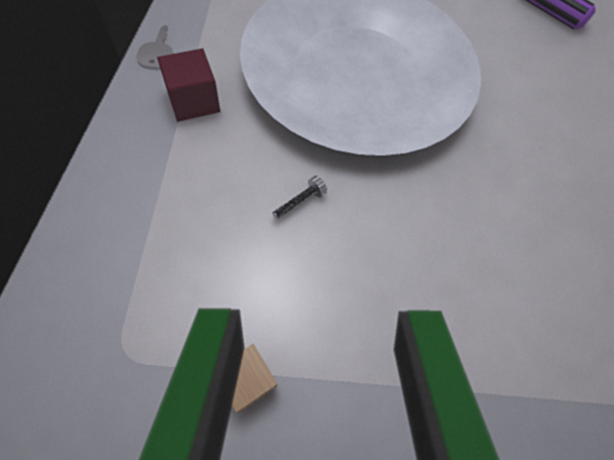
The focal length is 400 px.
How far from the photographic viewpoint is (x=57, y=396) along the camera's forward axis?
0.693 feet

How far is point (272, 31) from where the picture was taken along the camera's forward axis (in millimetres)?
320

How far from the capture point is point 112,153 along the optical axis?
27.6 cm

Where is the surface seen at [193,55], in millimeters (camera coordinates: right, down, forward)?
(-79, -121, 277)

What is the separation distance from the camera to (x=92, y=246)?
24.8 centimetres

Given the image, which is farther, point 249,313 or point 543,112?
point 543,112

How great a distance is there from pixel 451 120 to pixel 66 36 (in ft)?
2.44

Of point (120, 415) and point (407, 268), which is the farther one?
point (407, 268)

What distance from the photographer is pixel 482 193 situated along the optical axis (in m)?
0.29

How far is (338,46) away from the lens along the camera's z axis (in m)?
0.33

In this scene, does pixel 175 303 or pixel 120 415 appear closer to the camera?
pixel 120 415

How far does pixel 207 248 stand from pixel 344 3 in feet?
0.81

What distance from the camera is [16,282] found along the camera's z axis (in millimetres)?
234

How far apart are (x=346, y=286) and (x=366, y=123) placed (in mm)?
128

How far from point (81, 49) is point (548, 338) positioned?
35.04 inches

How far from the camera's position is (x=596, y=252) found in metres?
0.27

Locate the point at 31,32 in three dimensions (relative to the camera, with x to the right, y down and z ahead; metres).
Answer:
(-0.443, -0.318, 0.641)
